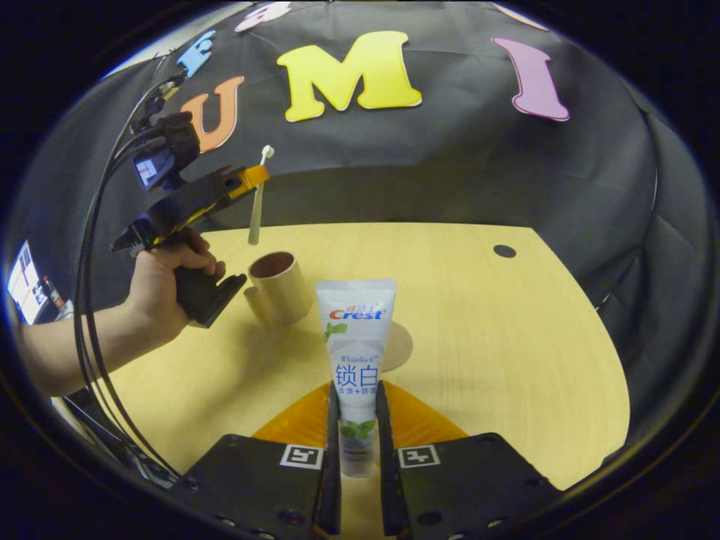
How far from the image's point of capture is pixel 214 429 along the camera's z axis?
0.195 meters

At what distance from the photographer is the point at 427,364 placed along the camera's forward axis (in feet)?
0.889

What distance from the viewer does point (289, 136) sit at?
1.759 feet

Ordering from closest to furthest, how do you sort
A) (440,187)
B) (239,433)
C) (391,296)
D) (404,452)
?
(404,452), (391,296), (239,433), (440,187)

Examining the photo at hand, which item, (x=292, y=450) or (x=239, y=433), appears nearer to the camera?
(x=292, y=450)

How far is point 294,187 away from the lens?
603 mm

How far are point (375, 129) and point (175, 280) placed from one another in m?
0.547

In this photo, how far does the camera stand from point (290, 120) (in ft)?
1.684

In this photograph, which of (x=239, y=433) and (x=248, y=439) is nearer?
(x=248, y=439)

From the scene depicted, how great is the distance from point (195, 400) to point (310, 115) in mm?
727

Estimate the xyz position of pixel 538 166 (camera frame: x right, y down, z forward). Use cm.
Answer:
(43.3, -29.2, 40.9)

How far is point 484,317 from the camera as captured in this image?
32.2 cm

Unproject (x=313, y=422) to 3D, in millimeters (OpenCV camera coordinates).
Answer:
(-21, 78, 87)

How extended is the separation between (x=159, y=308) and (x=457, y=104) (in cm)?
64.6

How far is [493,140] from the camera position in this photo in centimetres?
41.6

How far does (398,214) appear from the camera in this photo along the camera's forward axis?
601 mm

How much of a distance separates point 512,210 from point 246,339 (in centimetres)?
67.6

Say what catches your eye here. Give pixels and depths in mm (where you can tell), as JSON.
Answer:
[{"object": "white toothpaste tube", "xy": [356, 341], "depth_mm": 113}, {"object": "toothbrush", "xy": [258, 202]}, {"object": "beige cup", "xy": [279, 285], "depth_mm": 311}, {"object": "round brown coaster", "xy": [400, 346], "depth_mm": 300}, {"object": "wooden desktop", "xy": [495, 337], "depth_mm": 288}]
